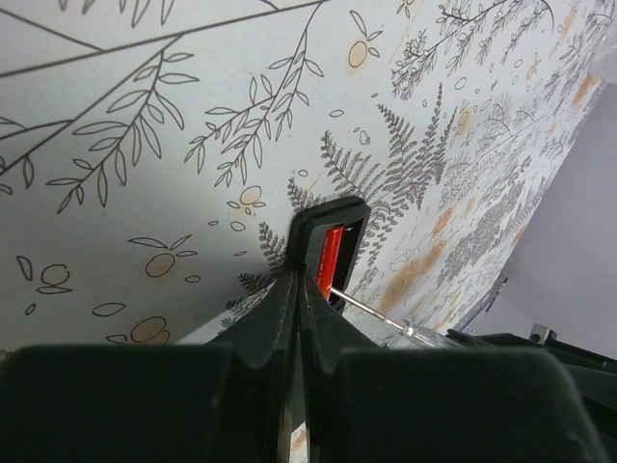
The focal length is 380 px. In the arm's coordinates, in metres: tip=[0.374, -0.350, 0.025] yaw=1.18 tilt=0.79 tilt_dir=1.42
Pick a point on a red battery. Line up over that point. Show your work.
Red battery: pixel (335, 233)
Going straight down, the gripper lands at: (284, 270)
Gap right in the image ≈ 0.021 m
Gap up in the image ≈ 0.012 m
Image right, in the arm's axes = (cos(yaw), sin(yaw)) = (cos(1.18), sin(1.18)) = (0.381, 0.925)
Image up, in the arm's axes = (-sin(yaw), cos(yaw)) = (-0.925, 0.381)
Move = gap right × image right + gap up × image up = 0.021 × (0.381, 0.925) + 0.012 × (-0.925, 0.381) = (-0.003, 0.024) m
Target = tip + move = (0.374, -0.350) + (-0.003, 0.024) = (0.371, -0.326) m
Distance to move = √((-0.003)² + 0.024²) = 0.024 m
Lined up before moving (within 0.02 m)? 0.024 ≥ 0.02, so no
